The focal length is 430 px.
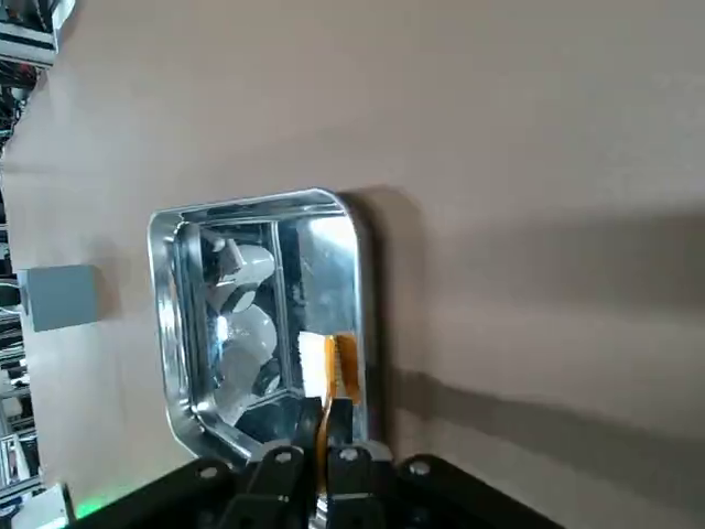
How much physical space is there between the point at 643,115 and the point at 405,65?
0.097 m

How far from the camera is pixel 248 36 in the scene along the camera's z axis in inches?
10.68

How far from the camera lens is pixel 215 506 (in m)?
0.093

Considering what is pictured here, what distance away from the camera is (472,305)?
173 millimetres

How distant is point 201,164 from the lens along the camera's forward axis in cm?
33.9

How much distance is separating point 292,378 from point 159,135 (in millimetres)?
271

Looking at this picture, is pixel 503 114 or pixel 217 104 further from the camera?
pixel 217 104

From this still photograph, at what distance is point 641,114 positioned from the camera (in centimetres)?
12.4

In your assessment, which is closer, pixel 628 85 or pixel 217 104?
pixel 628 85

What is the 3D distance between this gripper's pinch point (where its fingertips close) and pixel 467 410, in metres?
0.061

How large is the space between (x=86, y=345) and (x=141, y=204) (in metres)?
0.429

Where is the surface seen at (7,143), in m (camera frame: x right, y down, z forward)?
(-1.033, -0.365, 1.262)

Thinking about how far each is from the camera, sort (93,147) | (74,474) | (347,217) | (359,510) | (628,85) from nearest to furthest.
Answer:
(359,510), (628,85), (347,217), (93,147), (74,474)

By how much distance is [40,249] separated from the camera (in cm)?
100.4

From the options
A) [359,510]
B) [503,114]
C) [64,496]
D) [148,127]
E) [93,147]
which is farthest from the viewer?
[64,496]

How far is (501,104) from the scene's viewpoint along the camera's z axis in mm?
155

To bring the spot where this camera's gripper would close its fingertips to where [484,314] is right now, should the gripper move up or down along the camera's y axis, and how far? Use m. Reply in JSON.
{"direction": "up", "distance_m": 0.035}

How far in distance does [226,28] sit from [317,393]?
0.250m

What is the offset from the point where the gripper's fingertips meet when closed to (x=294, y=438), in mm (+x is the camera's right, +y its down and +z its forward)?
(-8, -6, -35)

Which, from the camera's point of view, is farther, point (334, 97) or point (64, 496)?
point (64, 496)

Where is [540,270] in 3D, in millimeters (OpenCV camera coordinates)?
(66, 2, 151)

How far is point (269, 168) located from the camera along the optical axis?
269 millimetres

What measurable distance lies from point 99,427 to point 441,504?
2.700ft

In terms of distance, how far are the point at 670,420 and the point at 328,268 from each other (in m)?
0.157

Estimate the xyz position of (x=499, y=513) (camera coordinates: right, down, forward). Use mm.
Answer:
(29, 50, 85)

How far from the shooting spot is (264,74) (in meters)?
0.262

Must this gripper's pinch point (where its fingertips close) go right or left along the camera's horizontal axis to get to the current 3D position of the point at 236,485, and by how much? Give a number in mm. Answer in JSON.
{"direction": "left", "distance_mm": 20}
